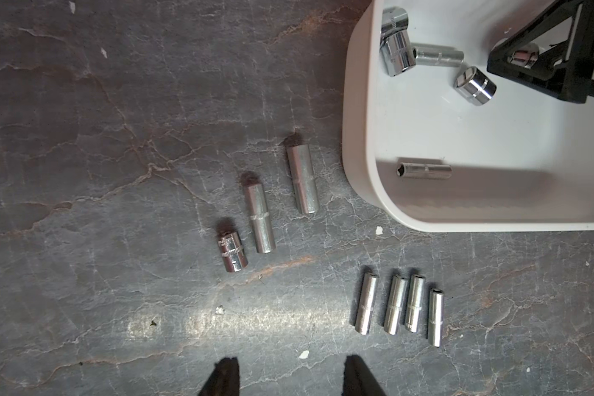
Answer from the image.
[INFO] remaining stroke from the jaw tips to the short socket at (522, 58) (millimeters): 175
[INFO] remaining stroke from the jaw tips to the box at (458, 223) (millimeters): 96
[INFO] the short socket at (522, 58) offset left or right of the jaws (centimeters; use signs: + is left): -17.4
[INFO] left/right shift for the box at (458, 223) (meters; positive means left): -0.107
